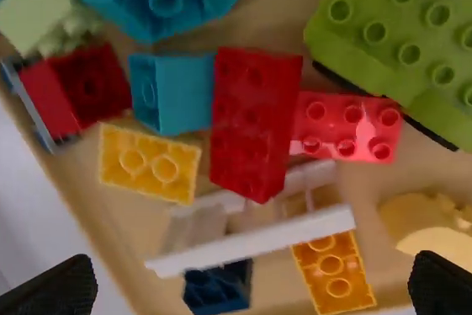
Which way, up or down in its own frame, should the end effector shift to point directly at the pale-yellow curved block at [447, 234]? down
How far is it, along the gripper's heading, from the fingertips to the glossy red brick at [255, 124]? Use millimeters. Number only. 56
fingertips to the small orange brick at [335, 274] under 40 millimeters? No.
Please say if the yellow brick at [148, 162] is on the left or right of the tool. left
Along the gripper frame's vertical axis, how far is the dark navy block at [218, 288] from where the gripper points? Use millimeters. 59 down
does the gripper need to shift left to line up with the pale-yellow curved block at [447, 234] No.
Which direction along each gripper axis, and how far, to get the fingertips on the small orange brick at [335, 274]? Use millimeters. 42 to the right; 58 down; 54 forward
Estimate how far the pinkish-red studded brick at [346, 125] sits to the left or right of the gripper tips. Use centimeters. 4.2 to the right
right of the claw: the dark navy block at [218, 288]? No.
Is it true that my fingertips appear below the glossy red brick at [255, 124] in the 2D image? Yes.
